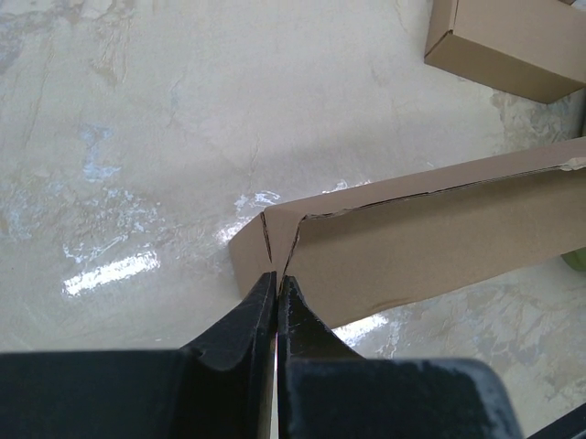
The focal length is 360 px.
In gripper-forward terms, how far away is the cardboard @ column 519, row 48 from the tips, in inches?
Answer:
12.6 in
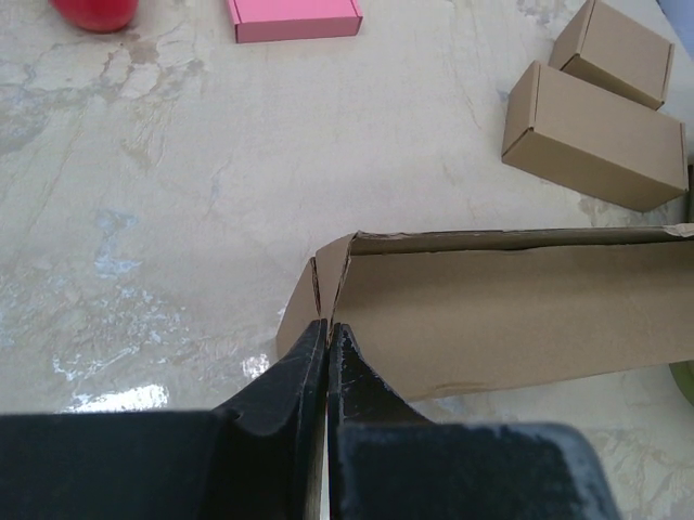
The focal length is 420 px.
In gripper-forward terms, how far away is the paper box @ column 261, row 21 from the tips, in inches?
Answer:
14.0 in
